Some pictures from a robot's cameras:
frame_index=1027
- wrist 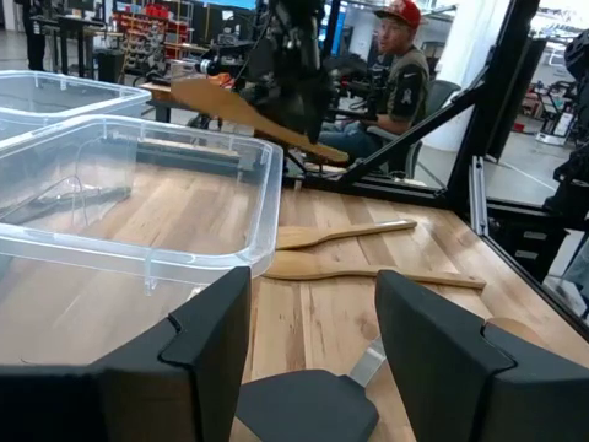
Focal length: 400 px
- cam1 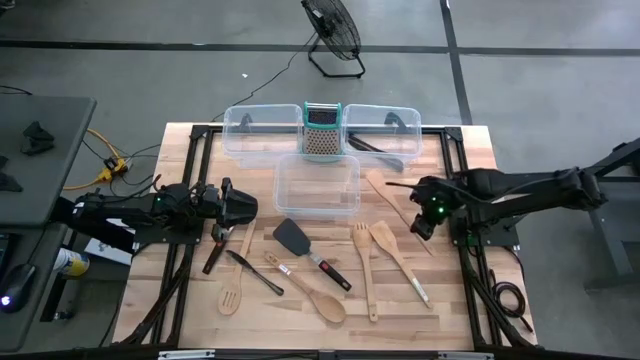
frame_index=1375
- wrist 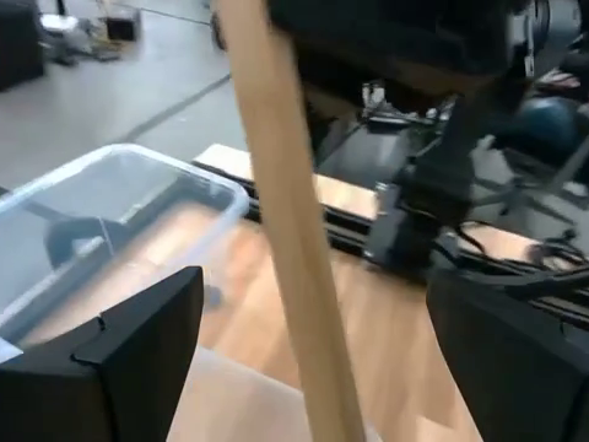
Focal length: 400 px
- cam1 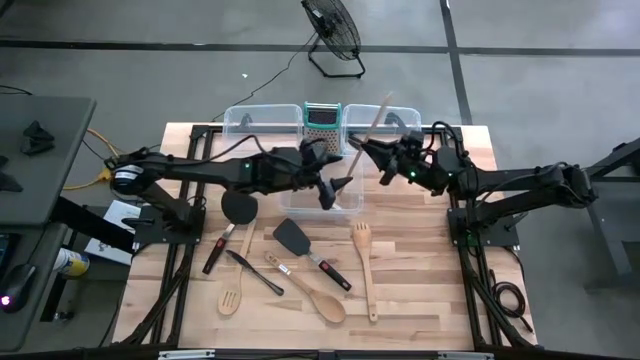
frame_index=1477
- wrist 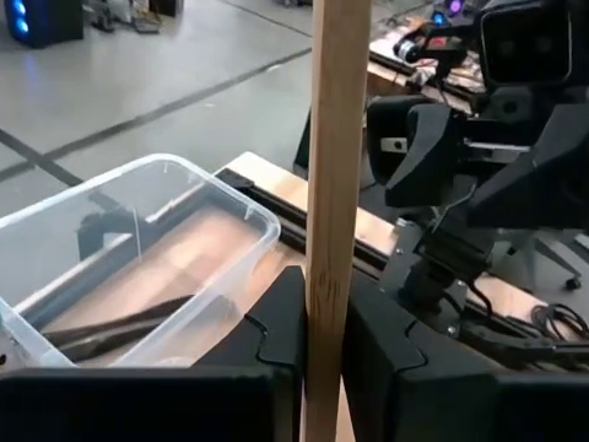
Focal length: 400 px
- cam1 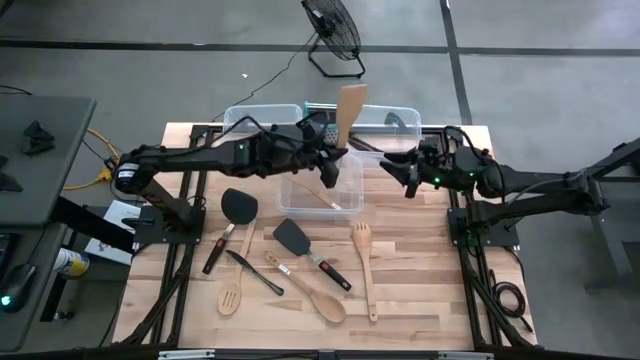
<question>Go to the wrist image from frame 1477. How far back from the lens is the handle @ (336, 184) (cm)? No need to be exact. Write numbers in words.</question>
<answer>seven centimetres</answer>
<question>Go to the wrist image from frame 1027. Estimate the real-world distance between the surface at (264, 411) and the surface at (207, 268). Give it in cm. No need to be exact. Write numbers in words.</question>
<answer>fourteen centimetres</answer>
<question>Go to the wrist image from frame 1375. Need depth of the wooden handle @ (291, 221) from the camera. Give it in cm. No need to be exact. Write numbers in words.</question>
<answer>eleven centimetres</answer>
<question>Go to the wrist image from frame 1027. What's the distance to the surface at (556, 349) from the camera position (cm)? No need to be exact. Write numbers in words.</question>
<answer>forty-five centimetres</answer>
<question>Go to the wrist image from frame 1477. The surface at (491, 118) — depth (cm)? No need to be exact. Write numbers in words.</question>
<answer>twenty-three centimetres</answer>
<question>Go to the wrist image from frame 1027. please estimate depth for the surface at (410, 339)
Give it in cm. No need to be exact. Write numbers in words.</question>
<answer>nine centimetres</answer>
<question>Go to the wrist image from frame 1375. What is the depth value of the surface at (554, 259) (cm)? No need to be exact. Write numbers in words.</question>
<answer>sixty centimetres</answer>
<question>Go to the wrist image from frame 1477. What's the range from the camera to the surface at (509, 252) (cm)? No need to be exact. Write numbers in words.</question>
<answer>two hundred twenty-five centimetres</answer>
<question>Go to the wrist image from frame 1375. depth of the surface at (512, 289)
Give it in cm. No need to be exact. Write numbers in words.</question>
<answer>fifty-two centimetres</answer>
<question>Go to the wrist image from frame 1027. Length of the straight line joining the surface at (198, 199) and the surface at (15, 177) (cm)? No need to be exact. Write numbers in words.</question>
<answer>thirty-four centimetres</answer>
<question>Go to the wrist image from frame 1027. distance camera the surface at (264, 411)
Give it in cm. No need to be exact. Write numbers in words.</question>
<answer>twenty-seven centimetres</answer>
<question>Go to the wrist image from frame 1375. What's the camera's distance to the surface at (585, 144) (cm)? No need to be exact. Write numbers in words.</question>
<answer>one hundred sixty-eight centimetres</answer>
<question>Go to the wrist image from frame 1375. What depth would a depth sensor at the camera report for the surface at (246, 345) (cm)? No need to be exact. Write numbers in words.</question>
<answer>forty-five centimetres</answer>
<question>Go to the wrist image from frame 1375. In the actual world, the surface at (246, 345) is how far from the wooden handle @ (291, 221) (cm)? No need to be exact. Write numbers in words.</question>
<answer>thirty-seven centimetres</answer>
